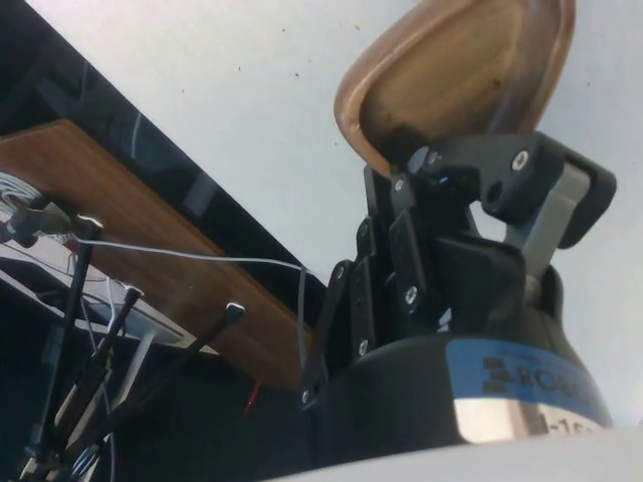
Which one is farther, camera-wise: the point at <177, 147> or the point at <150, 331>? Tell me briefly.
the point at <150, 331>
Tell me the distance from the viewpoint to the point at <217, 312>. Use centimeters. Tell me briefly.
Around 106.7 cm.
Give me the direct distance from the point at <217, 312> to the point at <146, 225>. Use centimeters. Tell me briefly.
About 27.5 cm, straight-line.
How far is the point at <150, 331> located from the point at <177, 147>? Use centimeters. Tell me briefly.
Roughly 94.2 cm in a straight line.
In this picture, how far from the camera is the point at <146, 225>? Use centimeters. Tell me briefly.
It's 83.9 cm away.
What's the camera depth reading for the point at <33, 126>? Use centimeters. Tell me briefly.
Roughly 76.3 cm.
Depth reading at the point at <338, 243>? Use centimeters. Tell me briefly.
Close to 59.9 cm.
Can you estimate how far the point at <33, 126> is from the point at <338, 243>? Use centimeters. Tell me briefly.
Best guess: 43.3 cm.
